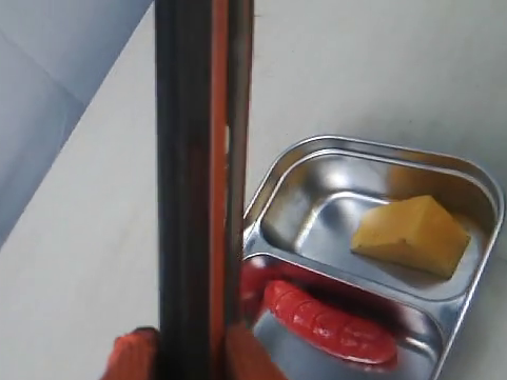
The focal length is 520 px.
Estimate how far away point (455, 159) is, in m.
0.311
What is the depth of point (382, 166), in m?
0.349
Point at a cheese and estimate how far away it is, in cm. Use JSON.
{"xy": [412, 232], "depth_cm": 32.3}
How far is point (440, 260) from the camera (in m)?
0.327
